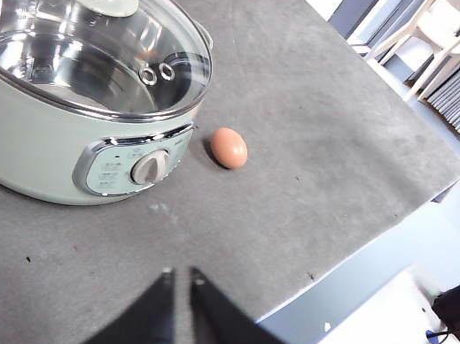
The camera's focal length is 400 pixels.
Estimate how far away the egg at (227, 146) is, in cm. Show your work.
True size ≈ 5.6 cm
Edge pixels: (214, 133), (244, 163)
Size in pixels = √((244 - 214)² + (163 - 133)²) = 42 px
Depth = focal length × true size / size in pixels = 400 × 5.6 / 42 = 53.3 cm
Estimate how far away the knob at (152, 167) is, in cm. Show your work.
True size ≈ 3.6 cm
Edge pixels: (132, 178), (167, 160)
Size in pixels = √((167 - 132)² + (178 - 160)²) = 39 px
Depth = focal length × true size / size in pixels = 400 × 3.6 / 39 = 36.9 cm
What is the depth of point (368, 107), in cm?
82.1
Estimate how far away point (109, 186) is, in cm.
35.2
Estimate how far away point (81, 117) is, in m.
0.290
